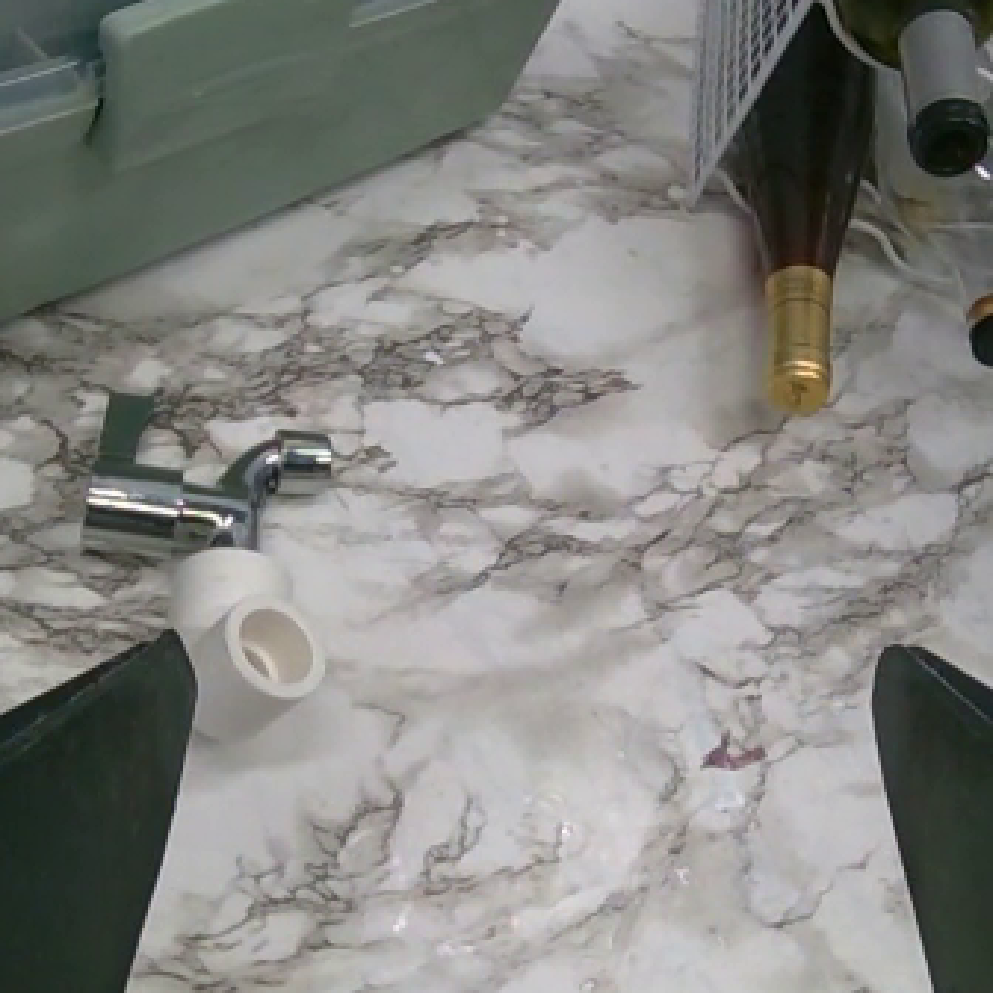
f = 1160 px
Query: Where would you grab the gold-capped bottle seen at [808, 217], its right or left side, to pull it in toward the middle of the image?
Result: Left
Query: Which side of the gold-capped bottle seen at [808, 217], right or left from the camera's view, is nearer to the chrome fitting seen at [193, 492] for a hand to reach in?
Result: Left
